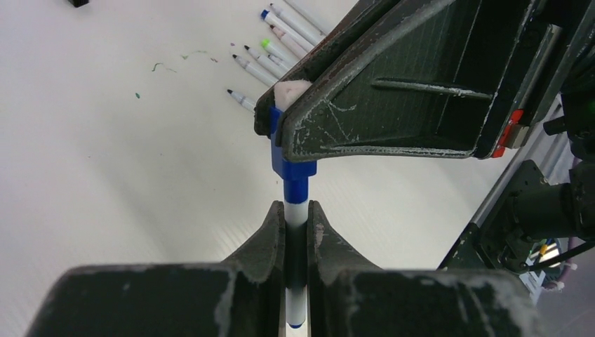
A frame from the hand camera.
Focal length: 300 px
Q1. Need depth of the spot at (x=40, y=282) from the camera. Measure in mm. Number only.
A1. 179

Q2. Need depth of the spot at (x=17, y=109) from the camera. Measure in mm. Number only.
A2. 197

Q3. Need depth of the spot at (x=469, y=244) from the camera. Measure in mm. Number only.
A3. 346

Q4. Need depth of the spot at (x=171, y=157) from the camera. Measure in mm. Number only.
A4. 231

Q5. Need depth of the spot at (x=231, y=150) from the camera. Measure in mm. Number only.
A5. 253

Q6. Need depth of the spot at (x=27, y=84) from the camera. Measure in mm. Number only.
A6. 203

